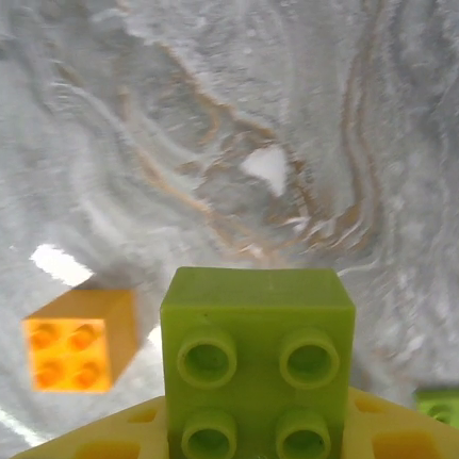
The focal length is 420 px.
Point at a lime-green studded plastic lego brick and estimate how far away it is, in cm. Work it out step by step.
Location: (259, 340)
Edge pixels: (166, 389), (347, 389)
Apparent size = 347 - 166 = 181 px
Physical size ~ 3.0 cm
Distance = focal length * physical size / apparent size = 420 * 3.0 / 181 = 7.0 cm
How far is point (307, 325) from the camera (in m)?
0.066
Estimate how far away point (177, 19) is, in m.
0.168
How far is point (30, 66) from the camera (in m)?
0.176
